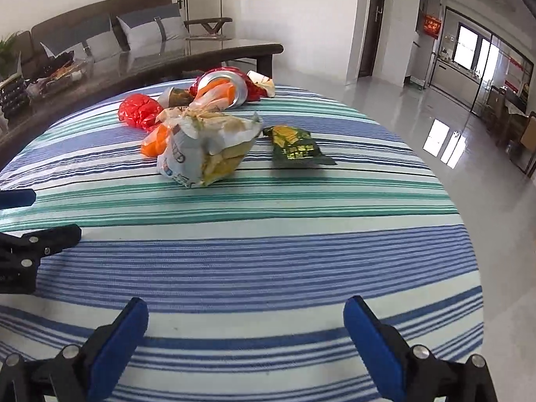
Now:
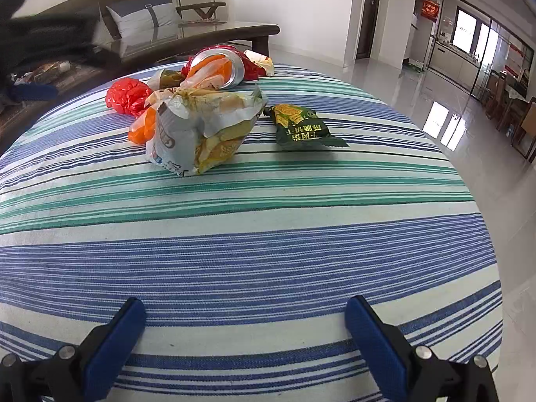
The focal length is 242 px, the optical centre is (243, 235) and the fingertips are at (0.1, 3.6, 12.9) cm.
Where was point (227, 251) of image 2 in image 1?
[226, 252]
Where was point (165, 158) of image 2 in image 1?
[176, 171]
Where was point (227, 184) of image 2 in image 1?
[228, 196]
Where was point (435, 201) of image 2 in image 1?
[418, 214]
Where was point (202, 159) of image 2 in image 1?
[207, 173]
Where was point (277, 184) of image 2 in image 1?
[272, 197]
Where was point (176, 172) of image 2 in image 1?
[184, 184]
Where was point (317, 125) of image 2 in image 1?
[310, 146]
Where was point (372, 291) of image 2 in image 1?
[352, 289]
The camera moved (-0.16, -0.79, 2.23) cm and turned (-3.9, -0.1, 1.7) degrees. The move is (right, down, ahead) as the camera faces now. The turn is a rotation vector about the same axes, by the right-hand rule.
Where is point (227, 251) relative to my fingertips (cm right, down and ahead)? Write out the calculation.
Match in image 1: (226, 252)
Lens distortion: small
With the camera's turn undone = (226, 252) rotated by (3.9, 0.1, -1.7) degrees = (227, 236)
Disparity in y = 236 - 251 = -15 px
Pixels from centre = 236 - 235 = 1 px
Depth = (focal length * move down - pixels from centre * move ahead) / disparity = (242 * (-0.79) - 1 * 2.23) / (-15) = (-191.18 - 2.23) / (-15) = -193.41 / (-15) = 12.9 cm
Right of the camera = (x - centre x) * depth / focal length = (227 - 243) * 12.9 / 242 = -0.9 cm
Down from the camera = (y - centre y) * depth / focal length = (251 - 235) * 12.9 / 242 = 0.9 cm
From the fingertips = (right, down, depth) - fingertips = (-0.9, 0.9, 12.9) - (0.1, 3.6, 12.9) = (-1.0, -2.7, 0.0) cm
Would closing now pinch that exact spot? no
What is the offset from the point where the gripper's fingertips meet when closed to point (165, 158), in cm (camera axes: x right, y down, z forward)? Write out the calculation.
Match in image 1: (176, 171)
Lens distortion: small
With the camera's turn undone = (176, 171) rotated by (3.9, 0.1, -1.7) degrees = (173, 155)
Disparity in x = 173 - 165 = 8 px, too small to triangulate
Estimated depth ~ 14.2 cm
Right of the camera ~ -4.9 cm
Down from the camera ~ -4.9 cm
From the fingertips = (right, down, depth) - fingertips = (-4.9, -4.9, 14.2) - (0.1, 3.6, 12.9) = (-5.0, -8.5, 1.3) cm
Would closing now pinch that exact spot? no
